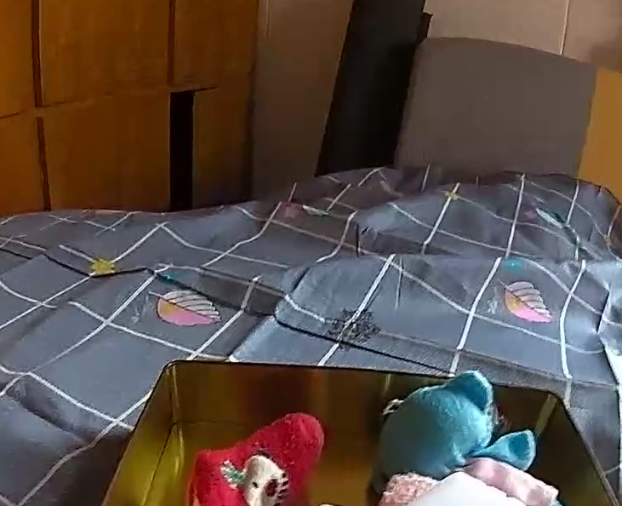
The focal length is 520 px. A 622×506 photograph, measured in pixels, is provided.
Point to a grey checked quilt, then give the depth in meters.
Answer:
(36,358), 0.411 meters

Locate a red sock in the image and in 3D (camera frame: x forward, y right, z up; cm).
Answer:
(257, 468), at (26.4, -2.9, -11.6)

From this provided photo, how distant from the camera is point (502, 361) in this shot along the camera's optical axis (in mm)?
447

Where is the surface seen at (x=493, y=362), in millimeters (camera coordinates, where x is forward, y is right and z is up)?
(445, 166, -91)

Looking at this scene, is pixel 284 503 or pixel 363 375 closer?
pixel 284 503

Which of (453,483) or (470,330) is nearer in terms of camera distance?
(453,483)

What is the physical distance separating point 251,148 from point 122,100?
572mm

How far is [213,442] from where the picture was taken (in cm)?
33.6

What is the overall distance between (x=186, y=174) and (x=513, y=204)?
0.78 metres

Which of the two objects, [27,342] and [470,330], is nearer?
[27,342]

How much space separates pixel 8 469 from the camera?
0.29 metres

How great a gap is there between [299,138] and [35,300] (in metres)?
1.12

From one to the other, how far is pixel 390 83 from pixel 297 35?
0.40 m

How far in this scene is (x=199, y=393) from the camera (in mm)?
340

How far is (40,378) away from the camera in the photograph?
0.38m

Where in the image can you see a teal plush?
(441,427)

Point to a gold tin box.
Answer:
[206,393]

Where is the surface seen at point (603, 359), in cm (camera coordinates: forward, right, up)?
(47.7, 30.6, -9.1)

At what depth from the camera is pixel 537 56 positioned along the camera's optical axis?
1.01m

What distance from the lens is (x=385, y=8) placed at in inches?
45.72

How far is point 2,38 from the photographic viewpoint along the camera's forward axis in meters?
0.72
